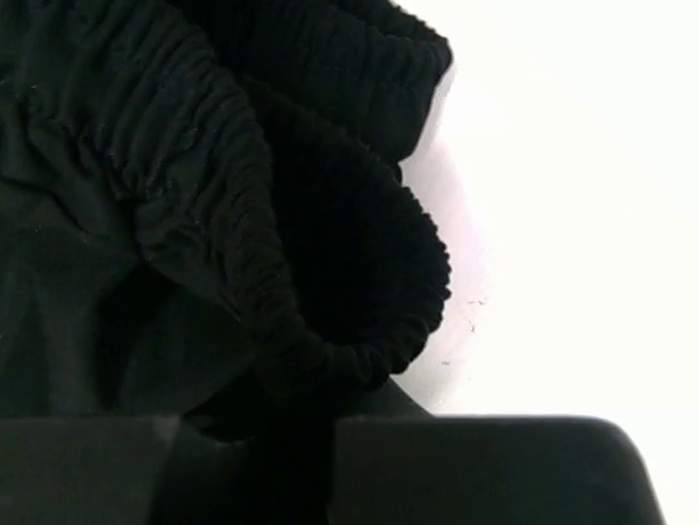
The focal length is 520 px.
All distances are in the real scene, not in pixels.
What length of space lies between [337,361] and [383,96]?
7.5cm

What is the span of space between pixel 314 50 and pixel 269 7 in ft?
0.06

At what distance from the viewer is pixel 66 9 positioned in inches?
5.32

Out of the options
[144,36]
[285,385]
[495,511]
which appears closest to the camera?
[495,511]

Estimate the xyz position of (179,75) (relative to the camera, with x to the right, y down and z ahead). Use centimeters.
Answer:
(-4.4, -4.8, 13.1)

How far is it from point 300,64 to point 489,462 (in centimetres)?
13.2

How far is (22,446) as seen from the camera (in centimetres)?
3.3

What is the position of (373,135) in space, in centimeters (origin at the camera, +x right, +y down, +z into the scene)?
(0.6, -3.4, 14.0)

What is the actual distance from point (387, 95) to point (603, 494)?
0.403 feet

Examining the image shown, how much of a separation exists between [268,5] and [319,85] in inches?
1.06

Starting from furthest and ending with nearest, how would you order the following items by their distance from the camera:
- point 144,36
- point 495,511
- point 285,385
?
point 144,36 > point 285,385 > point 495,511

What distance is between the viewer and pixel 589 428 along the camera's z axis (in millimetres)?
34

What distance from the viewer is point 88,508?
0.03m

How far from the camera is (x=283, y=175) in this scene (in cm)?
13.2

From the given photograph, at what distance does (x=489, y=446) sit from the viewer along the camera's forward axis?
0.03m

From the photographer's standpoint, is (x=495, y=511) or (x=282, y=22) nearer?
(x=495, y=511)

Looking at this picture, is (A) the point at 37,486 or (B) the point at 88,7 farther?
(B) the point at 88,7

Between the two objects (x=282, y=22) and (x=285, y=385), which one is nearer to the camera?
(x=285, y=385)

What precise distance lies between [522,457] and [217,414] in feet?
0.18

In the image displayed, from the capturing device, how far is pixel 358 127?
14.1 cm

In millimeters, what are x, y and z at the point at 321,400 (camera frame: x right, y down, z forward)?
(-4, 22, 83)

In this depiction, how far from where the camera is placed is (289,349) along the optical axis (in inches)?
3.75

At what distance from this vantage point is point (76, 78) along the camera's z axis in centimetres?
13.7
